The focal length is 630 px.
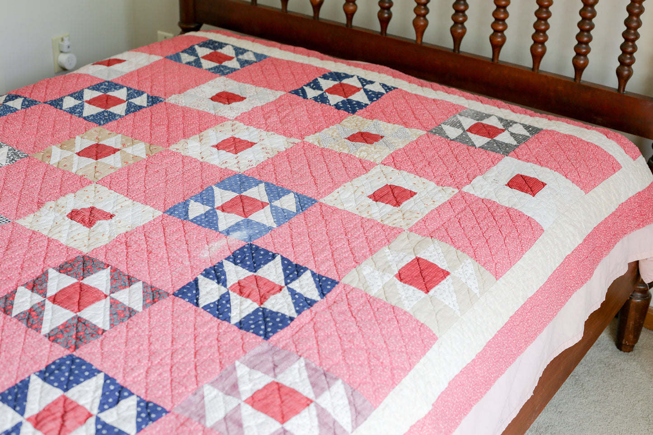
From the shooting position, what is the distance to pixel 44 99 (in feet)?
5.73

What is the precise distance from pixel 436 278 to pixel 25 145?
1.05 meters

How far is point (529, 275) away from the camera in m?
1.18

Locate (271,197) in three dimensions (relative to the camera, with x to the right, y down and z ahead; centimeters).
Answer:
(-12, -4, 133)

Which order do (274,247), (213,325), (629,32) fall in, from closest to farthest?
(213,325), (274,247), (629,32)

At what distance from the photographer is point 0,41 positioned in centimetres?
227

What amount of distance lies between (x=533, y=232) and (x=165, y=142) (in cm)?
89

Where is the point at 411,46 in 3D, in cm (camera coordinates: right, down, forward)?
(26, -54, 197)

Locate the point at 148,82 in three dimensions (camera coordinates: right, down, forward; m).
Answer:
(-0.53, -0.40, 1.86)

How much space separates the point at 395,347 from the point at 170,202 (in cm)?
60

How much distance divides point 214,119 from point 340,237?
0.64 meters

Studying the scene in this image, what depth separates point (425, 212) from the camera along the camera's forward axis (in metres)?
1.28

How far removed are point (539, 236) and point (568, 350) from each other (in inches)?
15.0

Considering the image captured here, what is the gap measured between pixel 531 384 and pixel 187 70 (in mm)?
1337

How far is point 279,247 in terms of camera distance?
1169 mm

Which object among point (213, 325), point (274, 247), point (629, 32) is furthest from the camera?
point (629, 32)

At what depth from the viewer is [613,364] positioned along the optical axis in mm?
1836

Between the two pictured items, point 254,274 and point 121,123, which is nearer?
point 254,274

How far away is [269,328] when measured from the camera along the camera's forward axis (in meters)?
0.97

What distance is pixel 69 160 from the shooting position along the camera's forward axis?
4.79 feet

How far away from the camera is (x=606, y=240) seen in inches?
55.5

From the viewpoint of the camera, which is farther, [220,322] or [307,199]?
[307,199]
